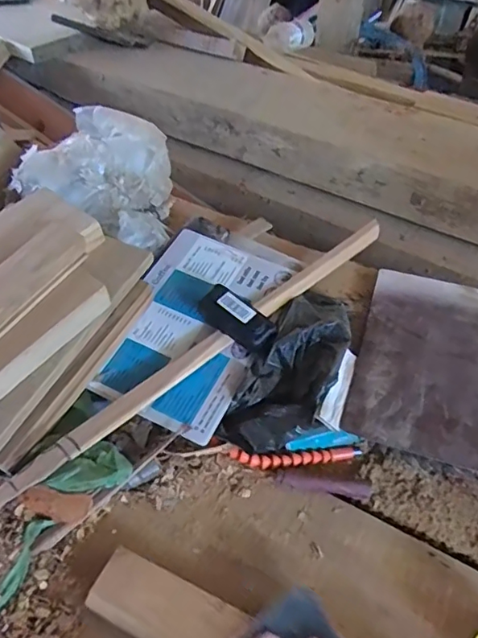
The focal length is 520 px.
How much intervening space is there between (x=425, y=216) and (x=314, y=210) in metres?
0.222

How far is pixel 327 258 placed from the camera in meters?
0.775

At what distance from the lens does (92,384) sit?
65.0 centimetres

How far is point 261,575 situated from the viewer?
538mm

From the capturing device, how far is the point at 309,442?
63.9 cm

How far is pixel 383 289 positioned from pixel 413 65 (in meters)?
1.301

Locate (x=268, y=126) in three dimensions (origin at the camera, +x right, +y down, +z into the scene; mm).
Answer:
(61, -402, 1086)

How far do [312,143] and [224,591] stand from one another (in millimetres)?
810

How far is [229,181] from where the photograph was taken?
1250 millimetres

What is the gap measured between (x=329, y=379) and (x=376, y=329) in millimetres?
129

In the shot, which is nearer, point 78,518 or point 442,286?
point 78,518

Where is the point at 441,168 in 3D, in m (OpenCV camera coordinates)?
(0.370, -0.276, 0.952)

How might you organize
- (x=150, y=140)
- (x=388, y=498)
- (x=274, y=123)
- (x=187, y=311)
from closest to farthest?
(x=388, y=498)
(x=187, y=311)
(x=150, y=140)
(x=274, y=123)

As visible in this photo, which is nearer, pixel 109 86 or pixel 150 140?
pixel 150 140

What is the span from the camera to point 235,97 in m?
1.210

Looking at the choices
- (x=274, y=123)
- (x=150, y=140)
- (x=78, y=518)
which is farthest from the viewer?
(x=274, y=123)

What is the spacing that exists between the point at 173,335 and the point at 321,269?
236 millimetres

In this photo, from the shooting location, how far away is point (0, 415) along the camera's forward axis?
1.738ft

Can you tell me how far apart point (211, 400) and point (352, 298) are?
266 mm

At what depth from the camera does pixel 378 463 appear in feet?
2.111

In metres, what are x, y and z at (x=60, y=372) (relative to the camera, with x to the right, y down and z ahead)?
(-0.197, 0.059, 0.573)

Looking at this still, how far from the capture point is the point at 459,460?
579 millimetres

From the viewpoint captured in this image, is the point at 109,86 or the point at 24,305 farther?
the point at 109,86
